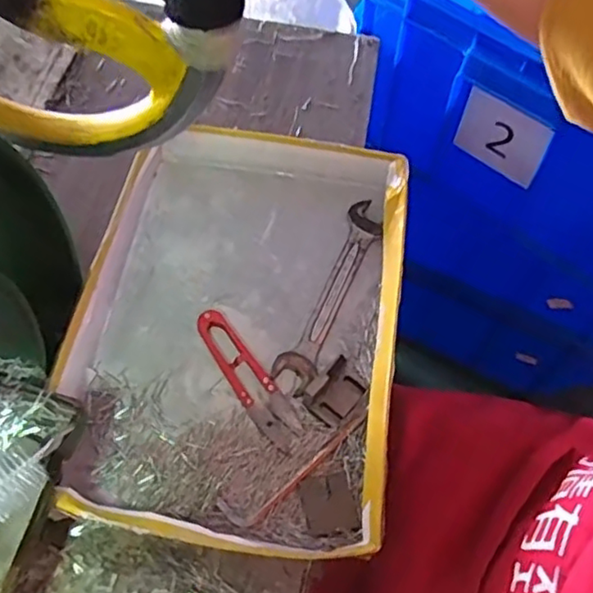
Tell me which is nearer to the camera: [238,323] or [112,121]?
[112,121]

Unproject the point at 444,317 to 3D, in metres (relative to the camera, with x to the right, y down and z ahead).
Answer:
(0.259, 0.037, 1.100)

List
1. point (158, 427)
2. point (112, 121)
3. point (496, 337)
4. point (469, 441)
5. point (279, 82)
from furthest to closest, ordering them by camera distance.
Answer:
1. point (496, 337)
2. point (279, 82)
3. point (469, 441)
4. point (158, 427)
5. point (112, 121)

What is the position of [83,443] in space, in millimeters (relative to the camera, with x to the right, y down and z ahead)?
(-142, 98, 417)

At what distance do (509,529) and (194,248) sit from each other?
300 mm

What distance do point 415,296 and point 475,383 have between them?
0.26 meters

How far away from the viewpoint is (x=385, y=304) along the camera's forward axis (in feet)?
1.47

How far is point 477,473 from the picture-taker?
0.47m

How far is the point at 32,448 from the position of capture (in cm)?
33.6

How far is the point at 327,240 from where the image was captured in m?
0.51

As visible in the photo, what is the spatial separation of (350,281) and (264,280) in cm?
6.6

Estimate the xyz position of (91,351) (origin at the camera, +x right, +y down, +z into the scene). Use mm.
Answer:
(-144, 39, 439)

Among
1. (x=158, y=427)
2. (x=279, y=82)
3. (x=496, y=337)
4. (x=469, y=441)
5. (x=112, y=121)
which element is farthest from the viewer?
(x=496, y=337)

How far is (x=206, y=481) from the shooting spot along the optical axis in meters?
0.40

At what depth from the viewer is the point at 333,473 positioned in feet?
1.35

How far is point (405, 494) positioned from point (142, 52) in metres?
0.35

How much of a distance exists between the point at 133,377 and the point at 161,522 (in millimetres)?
114

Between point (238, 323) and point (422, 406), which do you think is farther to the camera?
point (422, 406)

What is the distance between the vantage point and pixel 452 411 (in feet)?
1.75

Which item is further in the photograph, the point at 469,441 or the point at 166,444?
the point at 469,441

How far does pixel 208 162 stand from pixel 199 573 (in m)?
0.32

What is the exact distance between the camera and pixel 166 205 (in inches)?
20.01

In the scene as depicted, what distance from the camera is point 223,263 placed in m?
0.49
